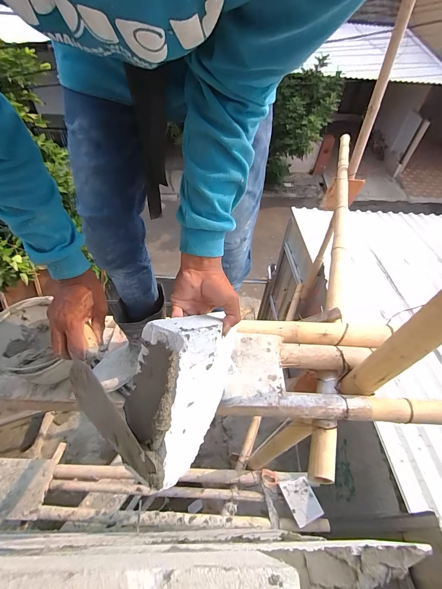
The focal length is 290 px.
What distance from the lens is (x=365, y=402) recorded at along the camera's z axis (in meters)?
0.84

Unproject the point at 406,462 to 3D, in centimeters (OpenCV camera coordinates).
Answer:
(110.8, 100.6, 171.4)

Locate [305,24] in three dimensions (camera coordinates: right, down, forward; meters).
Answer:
(0.059, -0.190, 0.201)

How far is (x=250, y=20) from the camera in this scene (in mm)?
228

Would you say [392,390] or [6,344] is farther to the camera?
[392,390]

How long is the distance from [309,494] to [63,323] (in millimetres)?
2085

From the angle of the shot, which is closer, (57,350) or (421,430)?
(57,350)

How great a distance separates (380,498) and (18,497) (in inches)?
89.18

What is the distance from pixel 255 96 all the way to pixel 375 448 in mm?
2113

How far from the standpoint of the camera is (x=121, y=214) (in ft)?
1.65

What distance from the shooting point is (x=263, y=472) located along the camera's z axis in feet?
6.57

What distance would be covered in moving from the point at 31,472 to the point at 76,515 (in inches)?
17.79

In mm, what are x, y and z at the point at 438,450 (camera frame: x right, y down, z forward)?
(1333, 956, 1757)

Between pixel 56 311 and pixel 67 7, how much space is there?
0.34 metres

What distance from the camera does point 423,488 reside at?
1628mm

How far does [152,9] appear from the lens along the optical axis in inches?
7.39

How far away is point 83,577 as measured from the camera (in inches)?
8.89

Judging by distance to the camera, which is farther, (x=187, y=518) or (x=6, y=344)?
(x=187, y=518)

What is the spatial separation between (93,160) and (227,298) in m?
0.30

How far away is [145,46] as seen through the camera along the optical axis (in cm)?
21.9

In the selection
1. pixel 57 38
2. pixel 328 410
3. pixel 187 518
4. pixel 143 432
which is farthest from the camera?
pixel 187 518

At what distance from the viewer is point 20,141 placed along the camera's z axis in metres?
0.33

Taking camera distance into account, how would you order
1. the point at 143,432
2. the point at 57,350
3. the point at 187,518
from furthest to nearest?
the point at 187,518 > the point at 57,350 > the point at 143,432
